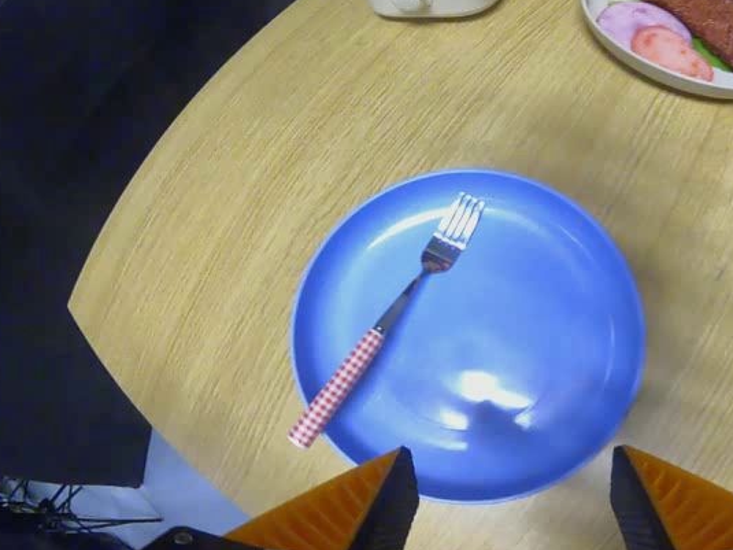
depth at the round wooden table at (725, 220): 8.2 inches
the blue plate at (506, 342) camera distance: 9.4 inches
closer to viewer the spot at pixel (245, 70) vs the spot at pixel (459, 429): The spot at pixel (459, 429)
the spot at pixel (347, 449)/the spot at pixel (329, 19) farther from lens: The spot at pixel (329, 19)
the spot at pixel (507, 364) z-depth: 9.3 inches
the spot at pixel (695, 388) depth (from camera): 7.6 inches
